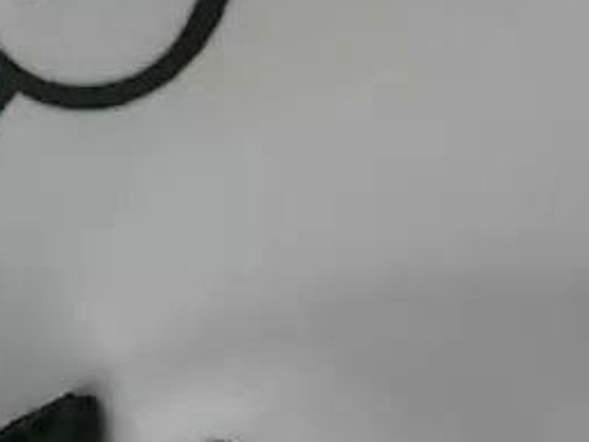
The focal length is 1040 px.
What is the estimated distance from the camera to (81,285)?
151 millimetres

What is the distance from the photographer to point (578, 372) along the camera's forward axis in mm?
149

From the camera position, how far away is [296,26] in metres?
0.138

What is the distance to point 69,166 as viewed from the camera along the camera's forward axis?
14.6 cm

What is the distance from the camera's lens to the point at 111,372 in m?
0.154

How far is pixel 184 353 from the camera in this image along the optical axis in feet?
0.498

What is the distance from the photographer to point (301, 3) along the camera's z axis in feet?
0.450
